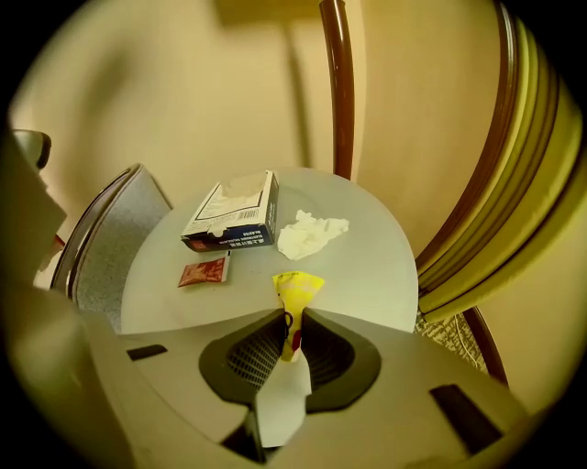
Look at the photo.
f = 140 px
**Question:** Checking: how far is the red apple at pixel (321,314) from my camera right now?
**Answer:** no red apple in view

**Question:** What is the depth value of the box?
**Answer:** ~15.9cm

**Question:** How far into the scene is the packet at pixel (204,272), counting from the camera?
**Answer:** ~15.2cm

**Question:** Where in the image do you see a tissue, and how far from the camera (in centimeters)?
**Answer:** (313,234), 16.5cm

